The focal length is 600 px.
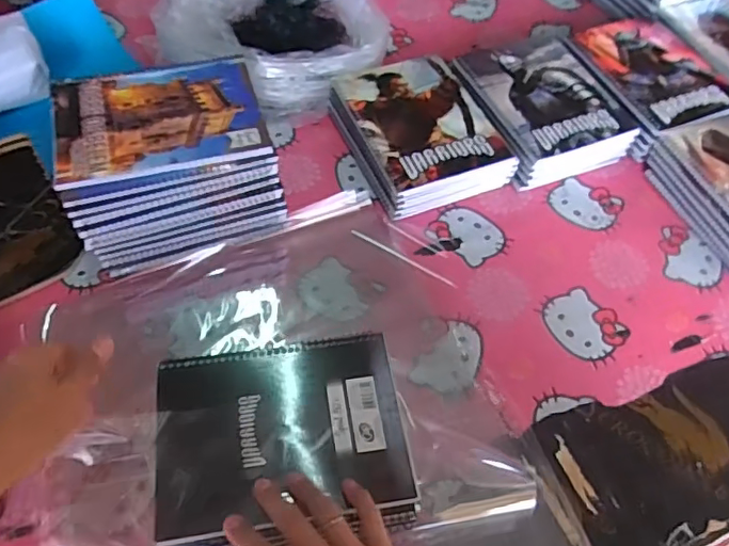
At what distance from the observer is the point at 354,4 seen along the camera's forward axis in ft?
2.817

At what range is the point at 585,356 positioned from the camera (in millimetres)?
622

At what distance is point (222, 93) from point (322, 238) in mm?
188

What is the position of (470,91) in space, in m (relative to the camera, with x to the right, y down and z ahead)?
(0.134, -0.230, 0.763)

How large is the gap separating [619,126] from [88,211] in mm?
604

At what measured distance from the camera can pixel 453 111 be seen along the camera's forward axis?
739 millimetres

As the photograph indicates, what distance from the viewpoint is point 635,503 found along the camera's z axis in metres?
0.539

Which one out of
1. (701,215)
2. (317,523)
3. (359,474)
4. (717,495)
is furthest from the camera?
(701,215)

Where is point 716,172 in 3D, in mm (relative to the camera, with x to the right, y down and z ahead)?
(409, -117, 699)

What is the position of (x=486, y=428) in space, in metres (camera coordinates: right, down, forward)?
(0.115, 0.147, 0.572)

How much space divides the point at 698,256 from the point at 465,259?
0.278 metres

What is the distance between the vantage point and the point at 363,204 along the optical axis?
0.715 metres

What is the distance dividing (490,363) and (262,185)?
29.6 centimetres

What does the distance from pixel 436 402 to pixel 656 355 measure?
0.242m

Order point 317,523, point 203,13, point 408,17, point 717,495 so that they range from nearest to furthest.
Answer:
point 317,523, point 717,495, point 203,13, point 408,17

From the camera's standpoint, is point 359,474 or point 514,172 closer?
point 359,474

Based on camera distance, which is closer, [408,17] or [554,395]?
[554,395]

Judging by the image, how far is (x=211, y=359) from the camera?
1.765 feet

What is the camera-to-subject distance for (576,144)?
28.36 inches

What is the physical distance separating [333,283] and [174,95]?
259 millimetres

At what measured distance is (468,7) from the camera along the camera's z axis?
0.966 meters

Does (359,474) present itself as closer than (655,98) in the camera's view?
Yes

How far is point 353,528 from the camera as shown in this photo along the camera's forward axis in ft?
1.435
